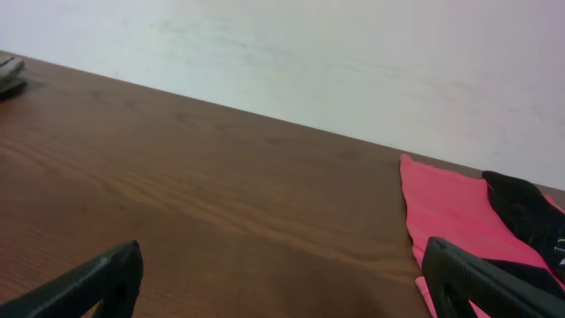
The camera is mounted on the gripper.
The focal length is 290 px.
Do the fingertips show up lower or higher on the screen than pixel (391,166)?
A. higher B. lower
B
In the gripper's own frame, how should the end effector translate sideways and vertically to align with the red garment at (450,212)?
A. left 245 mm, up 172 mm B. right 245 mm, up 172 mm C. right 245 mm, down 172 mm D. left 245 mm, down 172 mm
C
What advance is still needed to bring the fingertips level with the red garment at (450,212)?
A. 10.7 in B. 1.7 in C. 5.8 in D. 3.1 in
A
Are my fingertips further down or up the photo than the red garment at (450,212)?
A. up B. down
B
